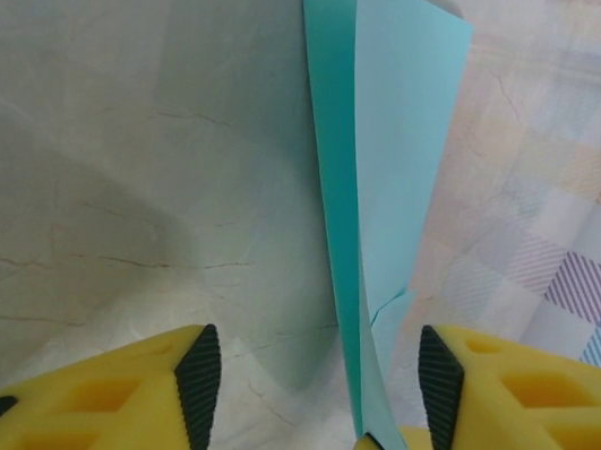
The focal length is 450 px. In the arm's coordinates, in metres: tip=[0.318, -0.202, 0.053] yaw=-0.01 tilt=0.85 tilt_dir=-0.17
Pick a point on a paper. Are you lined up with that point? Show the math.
Paper: at (401, 122)
Where the gripper would land if lowered straight down: (214, 269)
Error right in the image: about 0.074 m
Error up in the image: about 0.017 m
Image right, in the arm's axes = (cos(yaw), sin(yaw)) = (cos(-0.01), sin(-0.01)) = (1.000, -0.010)
Image up, in the arm's axes = (-sin(yaw), cos(yaw)) = (0.010, 1.000)
Move = error right * image right + error up * image up = 0.074 * (1.000, -0.010) + 0.017 * (0.010, 1.000) = (0.074, 0.016) m
New position = tip + move = (0.318, -0.202) + (0.074, 0.016) = (0.392, -0.186) m
Length of the move = sqrt(0.074^2 + 0.016^2) = 0.076 m
Lined up (within 0.02 m)? 0.076 >= 0.02, so no
